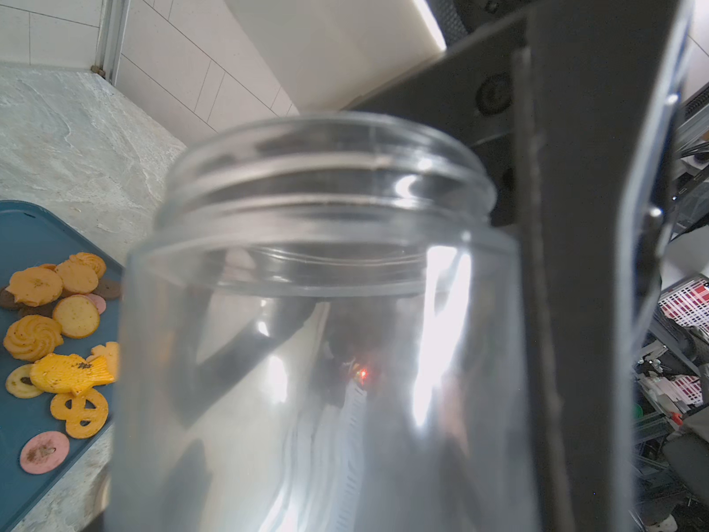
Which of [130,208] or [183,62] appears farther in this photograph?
[183,62]

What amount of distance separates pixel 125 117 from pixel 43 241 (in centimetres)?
38.1

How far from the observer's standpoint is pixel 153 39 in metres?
0.64

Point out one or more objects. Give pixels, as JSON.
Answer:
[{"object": "clear jar", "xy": [319, 322]}]

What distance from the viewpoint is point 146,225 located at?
439mm

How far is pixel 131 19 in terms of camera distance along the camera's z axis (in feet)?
2.06

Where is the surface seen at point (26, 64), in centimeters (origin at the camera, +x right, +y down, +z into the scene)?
(-60.2, -34.9, 50.3)

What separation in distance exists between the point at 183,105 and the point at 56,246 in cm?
49.2

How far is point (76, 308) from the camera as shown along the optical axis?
28.3 cm

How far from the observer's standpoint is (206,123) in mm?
698

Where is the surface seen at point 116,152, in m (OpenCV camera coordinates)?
(-0.427, -0.190, 0.501)

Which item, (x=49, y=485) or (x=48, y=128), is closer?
(x=49, y=485)

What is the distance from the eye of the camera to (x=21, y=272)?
28.8 cm

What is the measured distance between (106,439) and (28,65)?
0.67m

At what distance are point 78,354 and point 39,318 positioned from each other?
1.85 inches

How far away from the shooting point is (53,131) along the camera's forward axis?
440 mm

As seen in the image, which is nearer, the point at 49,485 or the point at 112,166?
the point at 49,485

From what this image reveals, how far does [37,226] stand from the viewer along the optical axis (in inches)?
12.99
